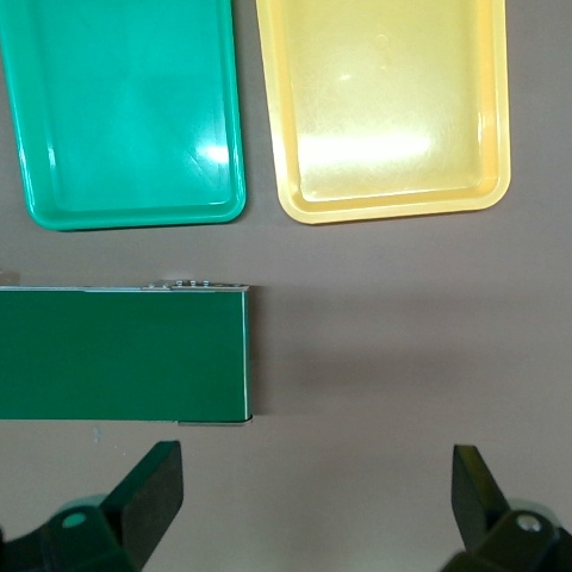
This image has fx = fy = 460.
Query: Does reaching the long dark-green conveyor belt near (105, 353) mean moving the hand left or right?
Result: left
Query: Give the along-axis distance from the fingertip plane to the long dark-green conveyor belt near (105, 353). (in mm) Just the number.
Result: 341
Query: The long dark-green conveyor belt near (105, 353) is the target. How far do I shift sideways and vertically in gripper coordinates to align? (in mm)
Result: left: 258 / down: 52
